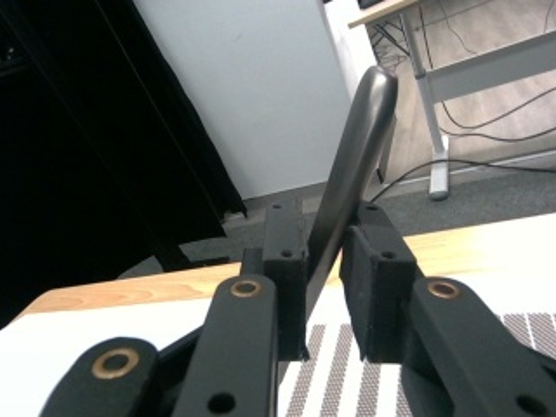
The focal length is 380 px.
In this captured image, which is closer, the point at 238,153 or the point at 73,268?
the point at 73,268

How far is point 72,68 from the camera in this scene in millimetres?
1312

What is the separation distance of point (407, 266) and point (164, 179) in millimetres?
1469

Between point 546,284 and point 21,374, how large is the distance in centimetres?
50.3

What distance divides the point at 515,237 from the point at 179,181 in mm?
1292

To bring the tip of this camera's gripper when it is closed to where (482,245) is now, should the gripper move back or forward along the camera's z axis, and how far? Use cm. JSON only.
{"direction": "forward", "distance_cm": 19.5}

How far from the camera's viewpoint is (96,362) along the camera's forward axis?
5.6cm

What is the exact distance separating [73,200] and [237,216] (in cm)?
85.7

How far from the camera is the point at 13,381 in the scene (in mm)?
414

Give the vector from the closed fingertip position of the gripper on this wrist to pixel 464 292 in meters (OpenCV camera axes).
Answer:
(0.022, 0.009, -0.043)

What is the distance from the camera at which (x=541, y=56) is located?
4.605ft

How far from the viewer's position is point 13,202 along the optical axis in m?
1.26

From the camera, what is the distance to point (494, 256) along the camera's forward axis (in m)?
0.29

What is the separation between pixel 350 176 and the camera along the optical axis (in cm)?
8.9

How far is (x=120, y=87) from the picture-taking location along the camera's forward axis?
130.1 cm

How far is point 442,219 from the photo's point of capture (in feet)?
4.39

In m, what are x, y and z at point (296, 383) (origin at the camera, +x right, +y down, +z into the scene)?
(0.012, 0.116, 0.251)

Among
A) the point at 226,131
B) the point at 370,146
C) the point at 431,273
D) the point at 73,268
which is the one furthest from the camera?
the point at 226,131

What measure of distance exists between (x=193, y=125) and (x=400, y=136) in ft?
3.72

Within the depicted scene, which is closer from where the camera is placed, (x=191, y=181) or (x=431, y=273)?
(x=431, y=273)

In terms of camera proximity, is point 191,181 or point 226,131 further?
point 226,131

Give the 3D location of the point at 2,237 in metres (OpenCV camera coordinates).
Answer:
(-0.878, 0.091, 1.224)

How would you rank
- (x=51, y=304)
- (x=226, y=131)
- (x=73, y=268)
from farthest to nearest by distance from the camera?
(x=226, y=131) > (x=73, y=268) > (x=51, y=304)

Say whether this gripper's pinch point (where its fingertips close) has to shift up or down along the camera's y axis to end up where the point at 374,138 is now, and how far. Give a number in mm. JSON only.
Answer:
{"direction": "up", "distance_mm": 23}

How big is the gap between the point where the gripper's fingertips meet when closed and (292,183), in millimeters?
1831

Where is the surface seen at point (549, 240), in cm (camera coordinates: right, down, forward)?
(20.7, 2.5, 28.0)

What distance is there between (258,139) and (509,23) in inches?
92.95
